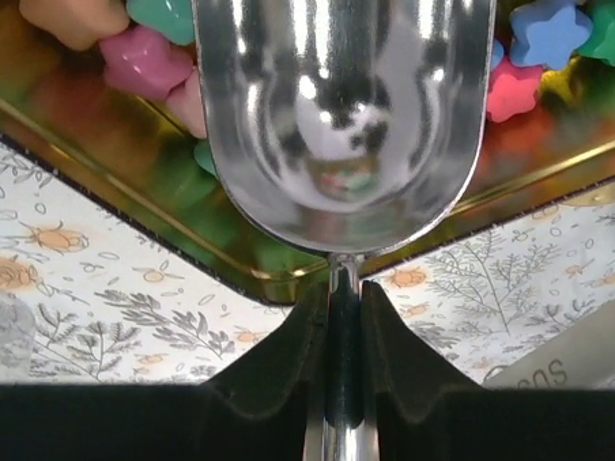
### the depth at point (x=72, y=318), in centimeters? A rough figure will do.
About 29 centimeters

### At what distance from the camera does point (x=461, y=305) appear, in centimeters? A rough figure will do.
About 33 centimeters

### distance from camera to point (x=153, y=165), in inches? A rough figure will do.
About 6 inches

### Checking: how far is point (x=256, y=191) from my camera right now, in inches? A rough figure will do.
About 4 inches

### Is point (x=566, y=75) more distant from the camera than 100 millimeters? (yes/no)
Yes

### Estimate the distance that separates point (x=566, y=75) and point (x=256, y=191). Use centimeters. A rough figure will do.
About 12 centimeters

